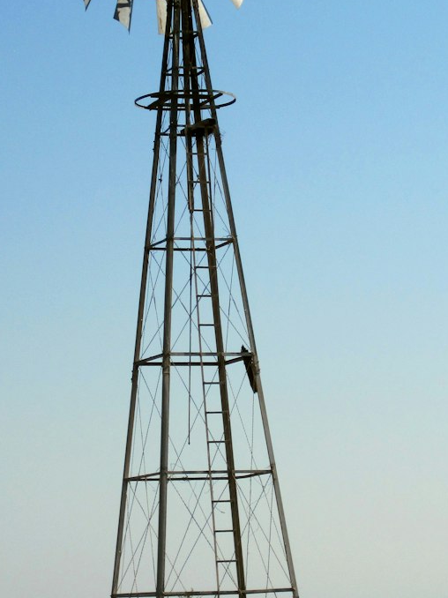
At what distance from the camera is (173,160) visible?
23.2 m

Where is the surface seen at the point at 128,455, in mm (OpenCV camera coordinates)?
(-1614, 2623, 22335)

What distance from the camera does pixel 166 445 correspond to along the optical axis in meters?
21.8

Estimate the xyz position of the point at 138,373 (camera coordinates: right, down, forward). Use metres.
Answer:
(-1.48, 1.28, 22.80)

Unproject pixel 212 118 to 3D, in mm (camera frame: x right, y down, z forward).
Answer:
(-194, -3221, 23455)

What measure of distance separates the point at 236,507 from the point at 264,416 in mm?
1617

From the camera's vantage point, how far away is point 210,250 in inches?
920

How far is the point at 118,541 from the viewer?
2234cm

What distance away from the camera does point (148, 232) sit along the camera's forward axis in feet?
75.8

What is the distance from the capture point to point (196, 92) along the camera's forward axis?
932 inches

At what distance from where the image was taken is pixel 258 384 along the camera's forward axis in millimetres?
22968

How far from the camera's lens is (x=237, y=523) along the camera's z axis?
2288 centimetres

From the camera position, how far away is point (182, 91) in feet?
77.7
